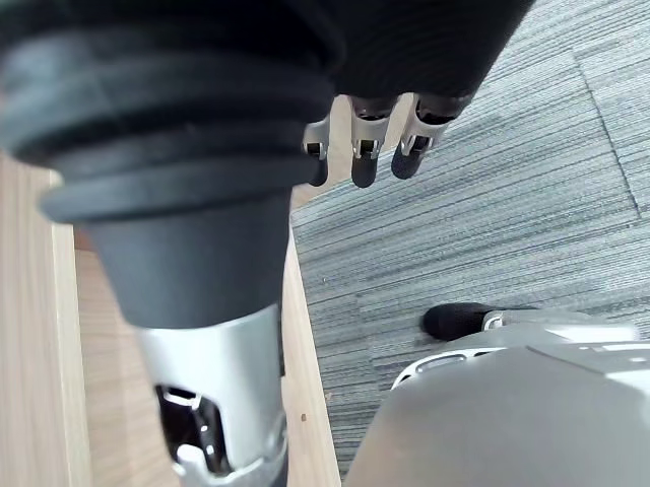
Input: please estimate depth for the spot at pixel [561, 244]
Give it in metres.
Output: Estimated at 0.490 metres.
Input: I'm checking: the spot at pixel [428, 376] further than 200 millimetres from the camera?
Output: Nope
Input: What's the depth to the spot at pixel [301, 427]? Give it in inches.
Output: Estimated at 22.7 inches.
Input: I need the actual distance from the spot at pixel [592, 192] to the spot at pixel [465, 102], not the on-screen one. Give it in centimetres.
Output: Approximately 54.9 centimetres.
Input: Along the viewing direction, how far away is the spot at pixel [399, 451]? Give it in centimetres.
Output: Somewhere near 11.4 centimetres.
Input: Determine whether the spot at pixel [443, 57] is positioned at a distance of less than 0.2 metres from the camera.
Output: Yep
